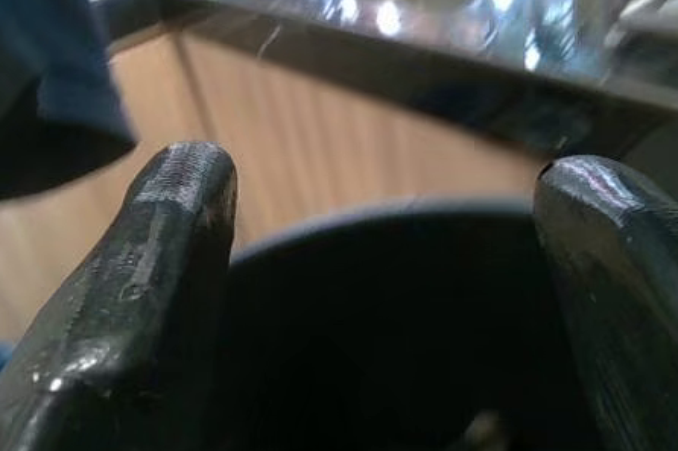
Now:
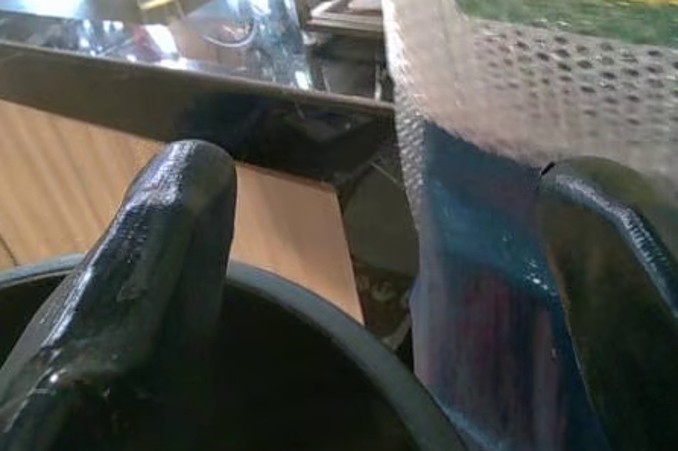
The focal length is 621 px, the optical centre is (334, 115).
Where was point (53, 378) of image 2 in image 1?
on the gripper
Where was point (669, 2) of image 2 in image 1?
out of view
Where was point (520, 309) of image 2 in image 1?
out of view
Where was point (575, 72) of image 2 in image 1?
out of view
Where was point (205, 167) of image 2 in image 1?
on the gripper
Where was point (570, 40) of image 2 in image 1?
out of view
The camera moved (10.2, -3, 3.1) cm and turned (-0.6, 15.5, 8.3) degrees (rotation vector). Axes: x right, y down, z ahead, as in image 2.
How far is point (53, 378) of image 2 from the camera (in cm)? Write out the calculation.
In image 1: it moves with the camera, so can't triangulate
Depth by eye ≈ 5.6 cm
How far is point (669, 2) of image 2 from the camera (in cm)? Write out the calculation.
In image 1: out of view, so can't triangulate
Depth by eye ≈ 18.2 cm
